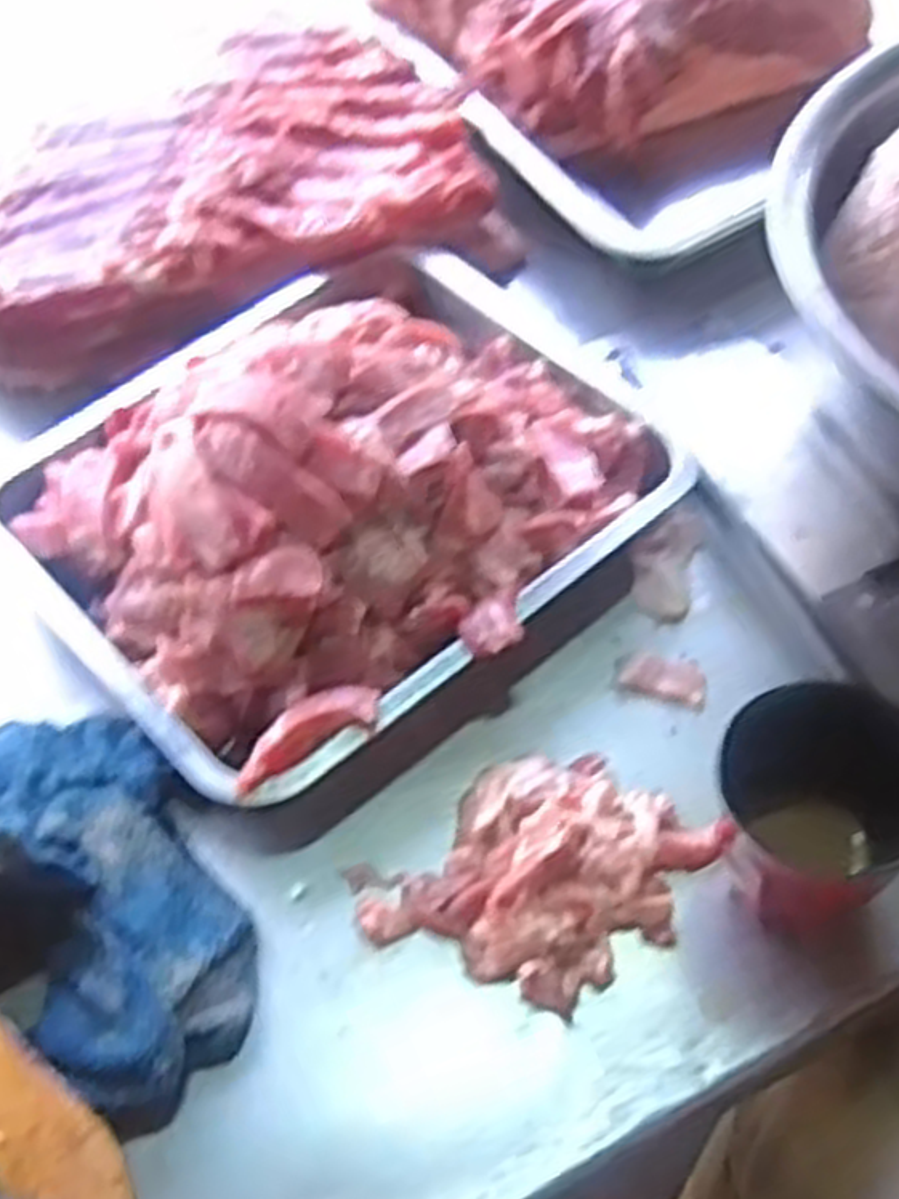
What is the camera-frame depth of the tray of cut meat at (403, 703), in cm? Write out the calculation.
Edges: (105, 695), (563, 330)
Real span across the line of sight ≈ 28.9 cm
Span in pixels = √((563 - 105)² + (695 - 330)²) = 586 px
Focal length ≈ 1220 px
Distance = focal length · real span / span in pixels = 1220 · 28.9 / 586 = 60.2 cm
